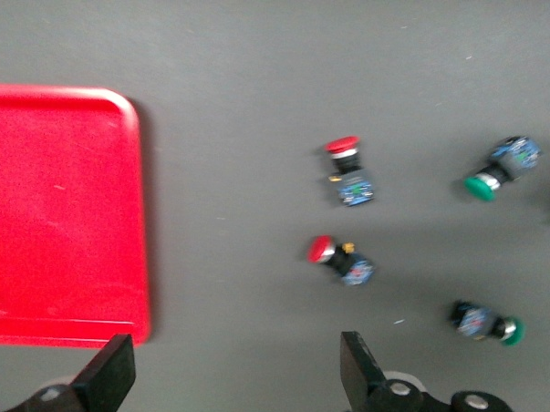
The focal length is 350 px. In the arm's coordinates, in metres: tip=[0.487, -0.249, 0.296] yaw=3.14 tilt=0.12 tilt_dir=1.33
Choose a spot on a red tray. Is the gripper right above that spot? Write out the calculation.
Red tray: at (56, 260)
Spot straight below the gripper: (259, 223)
Offset right in the image: about -0.274 m
Offset up in the image: about -0.046 m
Image right, in the arm's axes = (cos(yaw), sin(yaw)) = (cos(3.14), sin(3.14)) = (-1.000, 0.002)
Image up, in the arm's axes = (-sin(yaw), cos(yaw)) = (-0.002, -1.000)
Move = offset right * image right + offset up * image up = -0.274 * (-1.000, 0.002) + (-0.046) * (-0.002, -1.000) = (0.274, 0.045) m
Goal = tip + move = (0.487, -0.249) + (0.274, 0.045) = (0.761, -0.204) m
Length of the move = sqrt(0.274^2 + 0.045^2) = 0.278 m
Lined up (within 0.02 m)? 0.278 >= 0.02, so no
